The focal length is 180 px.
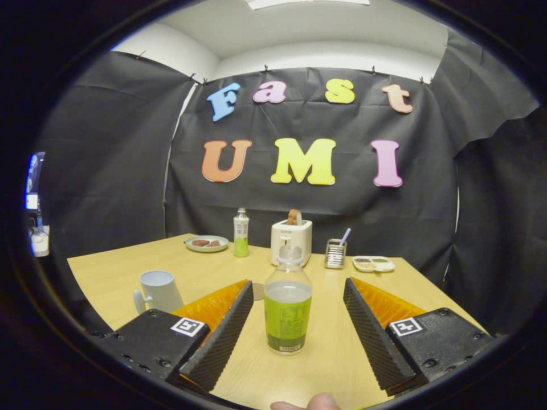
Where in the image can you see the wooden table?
(330,353)

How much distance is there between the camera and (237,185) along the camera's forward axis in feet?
3.196

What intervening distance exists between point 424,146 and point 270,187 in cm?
87.8

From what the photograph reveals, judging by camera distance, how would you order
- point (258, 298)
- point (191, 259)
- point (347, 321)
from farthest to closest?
1. point (191, 259)
2. point (258, 298)
3. point (347, 321)

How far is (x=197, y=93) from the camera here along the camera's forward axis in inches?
45.32

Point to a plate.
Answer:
(206, 243)

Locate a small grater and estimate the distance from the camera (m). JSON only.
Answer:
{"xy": [334, 253], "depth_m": 0.611}

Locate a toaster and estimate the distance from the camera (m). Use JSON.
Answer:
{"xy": [292, 238], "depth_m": 0.605}

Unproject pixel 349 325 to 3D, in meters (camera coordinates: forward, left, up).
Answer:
(0.248, -0.131, -0.261)

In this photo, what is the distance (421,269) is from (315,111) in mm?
1155

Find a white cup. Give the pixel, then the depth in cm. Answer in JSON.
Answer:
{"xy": [157, 290], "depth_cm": 22.5}

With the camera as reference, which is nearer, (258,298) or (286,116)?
(258,298)

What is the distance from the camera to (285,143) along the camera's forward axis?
92.9 centimetres

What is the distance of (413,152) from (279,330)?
1019mm

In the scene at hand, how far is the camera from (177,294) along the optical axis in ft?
0.862

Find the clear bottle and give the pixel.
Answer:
(288, 301)

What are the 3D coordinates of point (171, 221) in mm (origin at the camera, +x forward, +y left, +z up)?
(1082, 688, -117)

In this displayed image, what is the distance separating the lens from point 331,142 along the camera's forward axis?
86.1 cm

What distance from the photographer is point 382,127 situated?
777mm

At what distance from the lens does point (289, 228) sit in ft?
2.014

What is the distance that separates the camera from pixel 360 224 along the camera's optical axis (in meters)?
0.793

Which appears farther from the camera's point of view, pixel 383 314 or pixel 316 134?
pixel 316 134

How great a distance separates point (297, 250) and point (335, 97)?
108.6 centimetres
